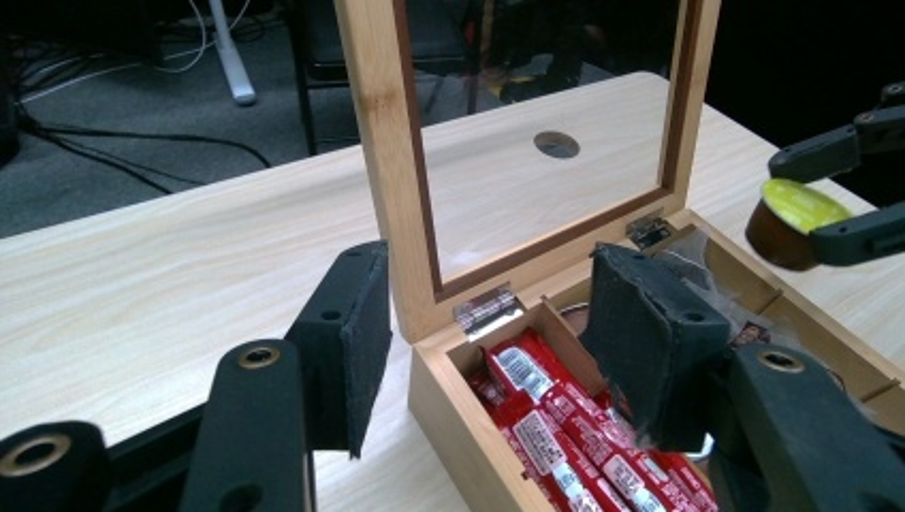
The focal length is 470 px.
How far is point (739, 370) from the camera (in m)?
0.065
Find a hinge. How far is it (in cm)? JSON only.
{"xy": [491, 310], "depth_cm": 25.4}
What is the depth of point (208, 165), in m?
1.350
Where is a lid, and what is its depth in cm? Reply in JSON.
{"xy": [485, 227], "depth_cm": 24.4}
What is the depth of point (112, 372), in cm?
28.3
